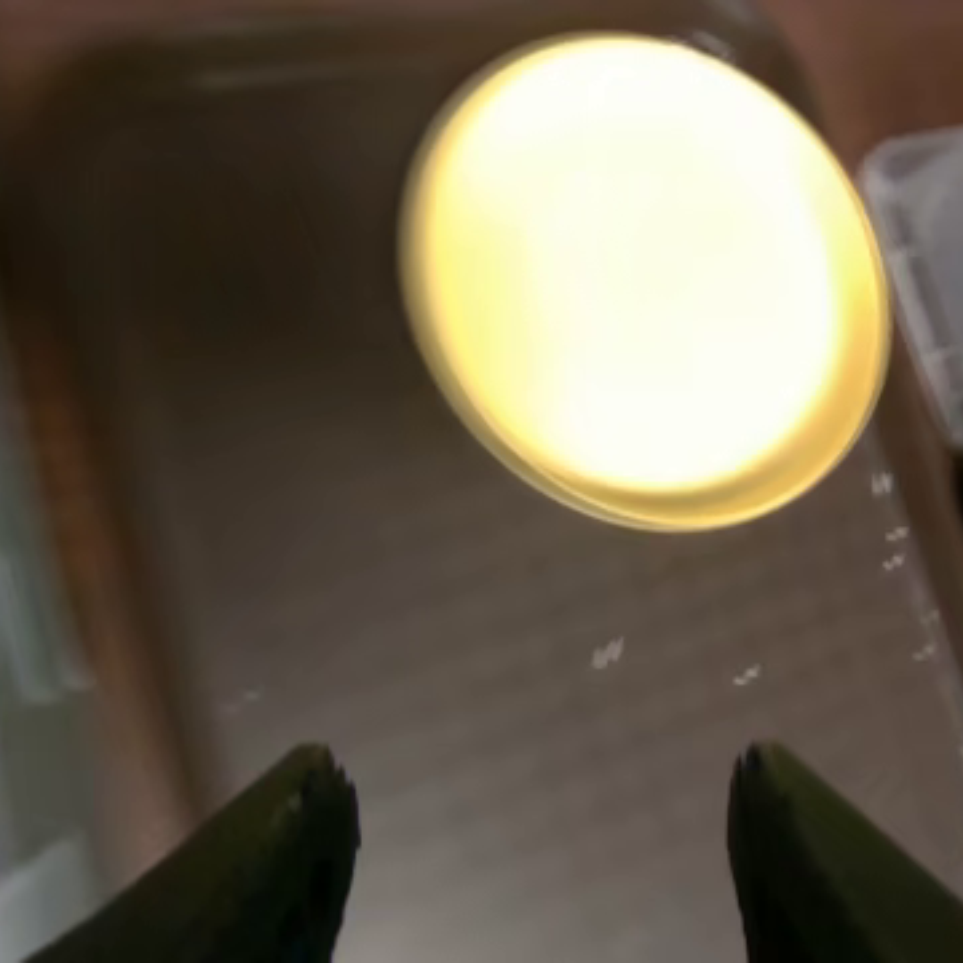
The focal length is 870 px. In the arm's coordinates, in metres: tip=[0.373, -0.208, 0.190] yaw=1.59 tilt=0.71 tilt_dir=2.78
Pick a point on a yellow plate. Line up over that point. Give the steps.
Yellow plate: pixel (643, 276)
Spot straight below the gripper: (333, 700)
Offset right in the picture: about 0.105 m
Offset up in the picture: about 0.156 m
Picture right, in the arm's axes = (cos(yaw), sin(yaw)) = (cos(1.59), sin(1.59)) = (-0.019, 1.000)
Picture up, in the arm's axes = (-sin(yaw), cos(yaw)) = (-1.000, -0.019)
Move = offset right * picture right + offset up * picture up = 0.105 * (-0.019, 1.000) + 0.156 * (-1.000, -0.019) = (-0.158, 0.102) m
Goal = tip + move = (0.373, -0.208) + (-0.158, 0.102) = (0.215, -0.106) m
Length of the move = sqrt((-0.158)^2 + 0.102^2) = 0.188 m
Lined up already (within 0.02 m)? 0.188 >= 0.02, so no
